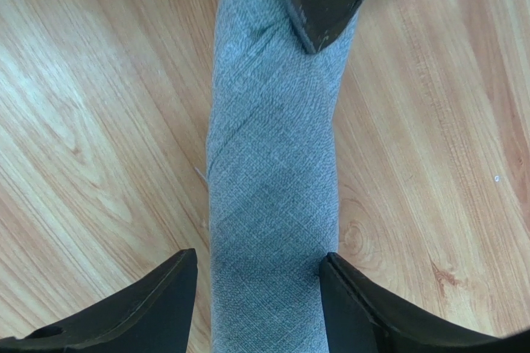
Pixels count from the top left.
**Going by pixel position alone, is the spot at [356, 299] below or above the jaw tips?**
below

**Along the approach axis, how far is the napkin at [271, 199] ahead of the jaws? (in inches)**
0.3 inches

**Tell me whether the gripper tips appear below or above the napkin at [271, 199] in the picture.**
below

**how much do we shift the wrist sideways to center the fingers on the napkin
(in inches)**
right: 0.2 inches

